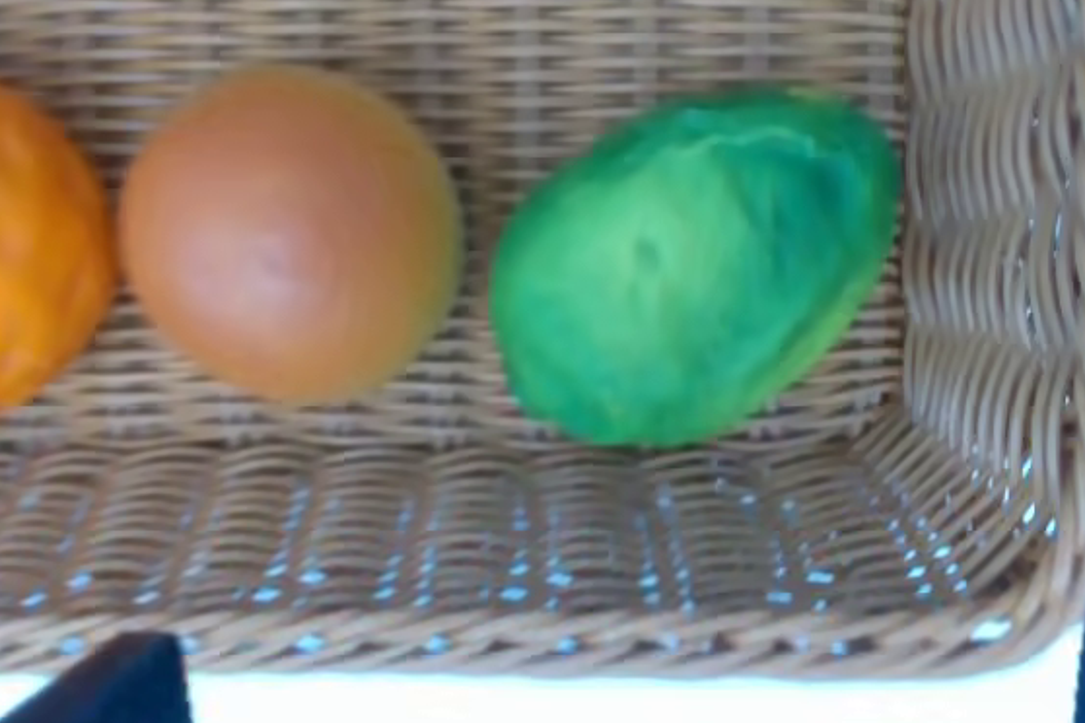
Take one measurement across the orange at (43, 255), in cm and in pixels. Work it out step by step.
Real size ≈ 5.7 cm
Opposite edges: (43, 111), (43, 385)
Size in pixels = 385 − 111 = 274 px
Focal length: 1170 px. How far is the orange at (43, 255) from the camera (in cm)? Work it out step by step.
Depth = focal length × real size ÷ size in pixels = 1170 × 5.7 ÷ 274 = 24.3 cm
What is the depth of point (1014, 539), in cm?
22.1
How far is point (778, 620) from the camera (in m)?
0.221
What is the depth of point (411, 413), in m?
0.274
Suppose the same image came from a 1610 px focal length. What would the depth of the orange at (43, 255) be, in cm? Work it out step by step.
Depth = focal length × real size ÷ size in pixels = 1610 × 5.7 ÷ 274 = 33.5 cm
